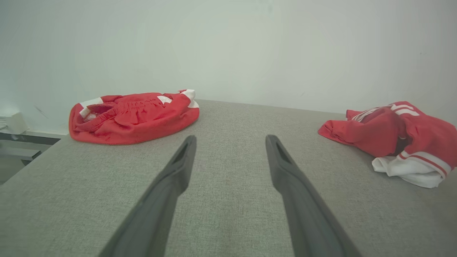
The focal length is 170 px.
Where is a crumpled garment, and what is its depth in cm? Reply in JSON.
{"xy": [134, 116], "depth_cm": 28.8}
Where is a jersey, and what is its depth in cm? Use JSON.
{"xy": [396, 137], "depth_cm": 25.9}
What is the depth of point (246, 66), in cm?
58.8
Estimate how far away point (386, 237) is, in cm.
19.4
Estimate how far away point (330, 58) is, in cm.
57.4
